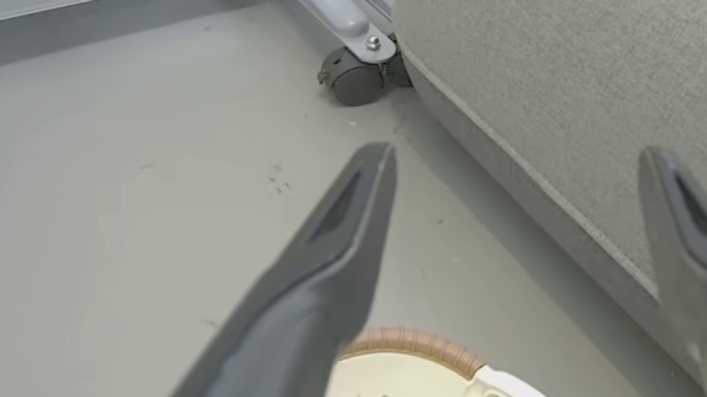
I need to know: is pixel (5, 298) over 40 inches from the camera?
No
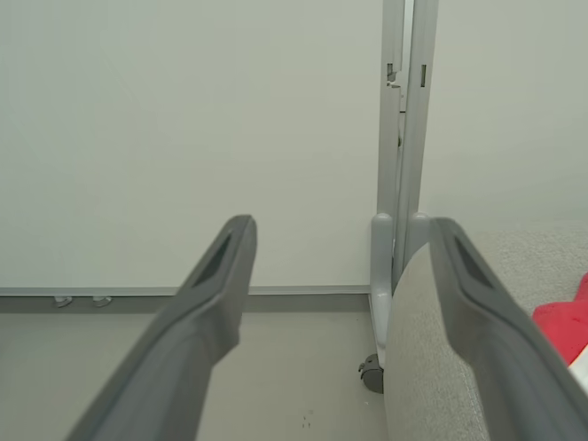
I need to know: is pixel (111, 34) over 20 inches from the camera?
Yes
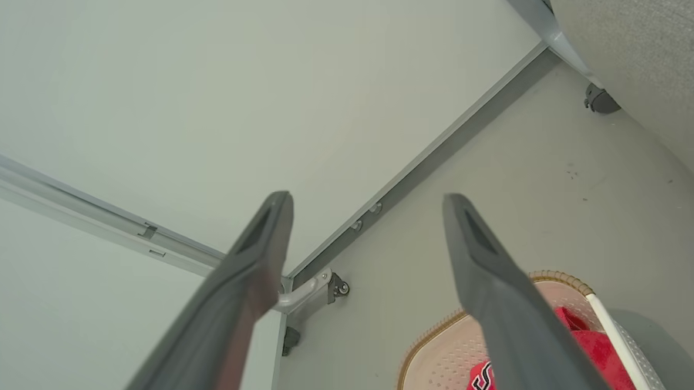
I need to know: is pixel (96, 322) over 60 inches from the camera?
No
